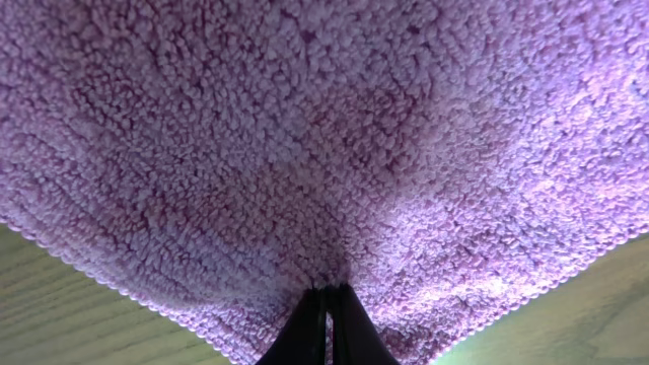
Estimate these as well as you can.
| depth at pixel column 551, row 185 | 75 millimetres. |
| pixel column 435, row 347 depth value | 105 millimetres. |
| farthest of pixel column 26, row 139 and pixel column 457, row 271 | Pixel column 457, row 271. |
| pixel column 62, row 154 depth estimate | 63 millimetres. |
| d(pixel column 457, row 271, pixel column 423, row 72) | 54 millimetres. |
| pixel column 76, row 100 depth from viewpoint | 58 millimetres. |
